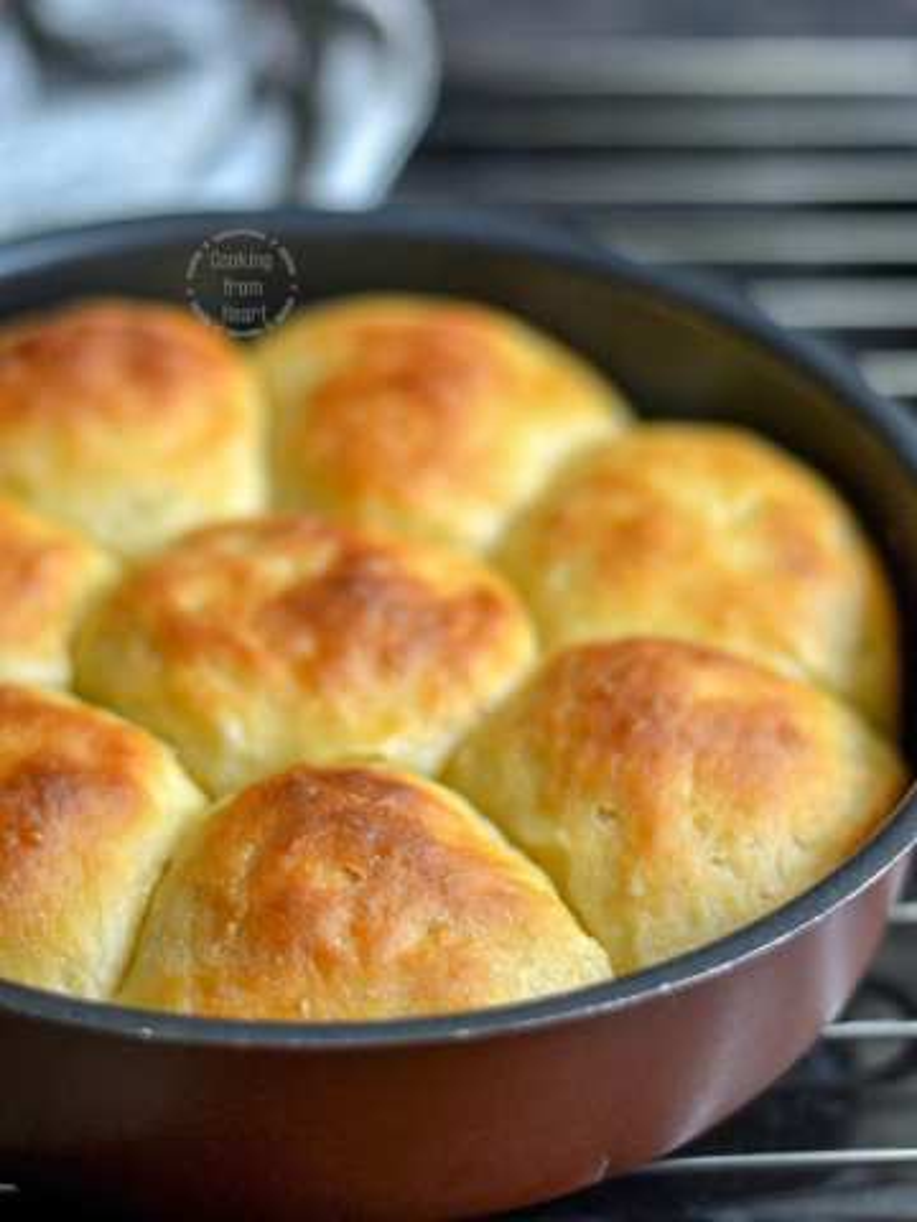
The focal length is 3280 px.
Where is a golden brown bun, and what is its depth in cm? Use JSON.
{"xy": [355, 907], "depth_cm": 52.1}
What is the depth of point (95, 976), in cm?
53.0
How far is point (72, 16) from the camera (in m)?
0.78
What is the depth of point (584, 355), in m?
0.67
